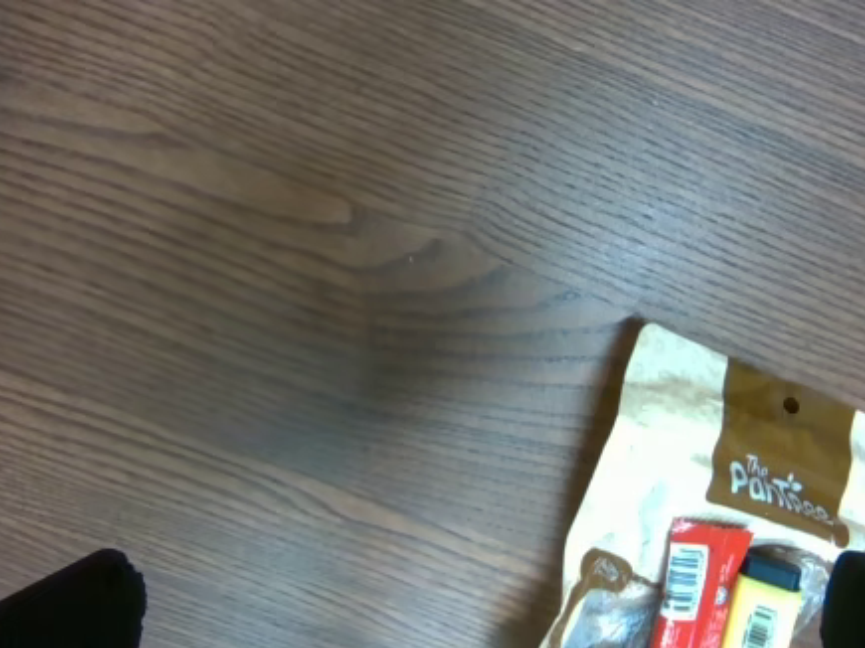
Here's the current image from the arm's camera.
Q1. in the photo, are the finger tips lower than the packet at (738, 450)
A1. yes

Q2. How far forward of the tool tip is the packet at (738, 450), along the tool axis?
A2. roughly 15.0cm

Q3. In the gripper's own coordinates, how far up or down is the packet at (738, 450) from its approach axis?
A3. 7.7cm down

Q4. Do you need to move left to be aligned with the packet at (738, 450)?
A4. no

